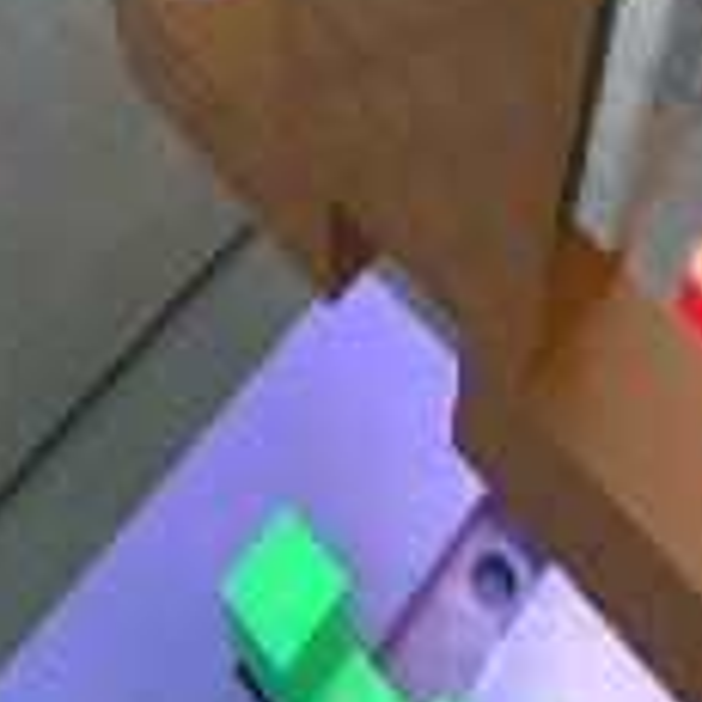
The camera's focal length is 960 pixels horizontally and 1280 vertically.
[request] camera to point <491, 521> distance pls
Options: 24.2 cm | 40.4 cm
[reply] 40.4 cm
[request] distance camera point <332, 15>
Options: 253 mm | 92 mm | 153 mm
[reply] 153 mm
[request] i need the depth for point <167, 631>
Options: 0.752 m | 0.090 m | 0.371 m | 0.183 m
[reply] 0.371 m
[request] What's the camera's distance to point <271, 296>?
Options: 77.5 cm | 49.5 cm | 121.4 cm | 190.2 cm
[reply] 49.5 cm
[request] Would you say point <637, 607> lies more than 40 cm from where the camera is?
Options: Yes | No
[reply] No
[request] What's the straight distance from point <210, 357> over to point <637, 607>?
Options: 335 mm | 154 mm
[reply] 335 mm
